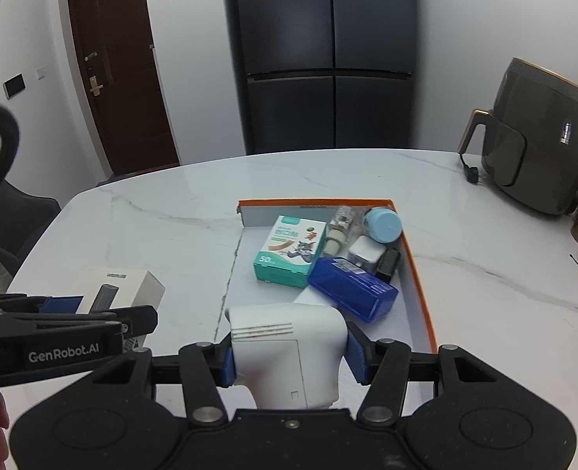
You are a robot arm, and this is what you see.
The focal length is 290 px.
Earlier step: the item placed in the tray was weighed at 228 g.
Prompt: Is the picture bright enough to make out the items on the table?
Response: Yes, the scene is brightly and evenly lit, and the items are easy to make out.

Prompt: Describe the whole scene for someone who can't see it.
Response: A black gripper holds a white object above a white table. Beneath it is a shallow tray with an orange-brown rim, holding a teal box, a dark blue box and a few other small items. Behind the table are a brown door, a tall dark cabinet or fridge, and a large dark object with a handle on the right.

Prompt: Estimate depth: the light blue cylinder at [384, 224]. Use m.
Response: 0.353 metres.

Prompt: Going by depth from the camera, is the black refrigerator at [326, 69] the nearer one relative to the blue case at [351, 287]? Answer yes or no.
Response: no

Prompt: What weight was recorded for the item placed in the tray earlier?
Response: The recorded weight was 228 g.

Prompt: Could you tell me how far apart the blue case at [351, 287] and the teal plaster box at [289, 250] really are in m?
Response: 0.106 metres or so.

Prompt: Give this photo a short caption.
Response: Gripper over a tray of small items

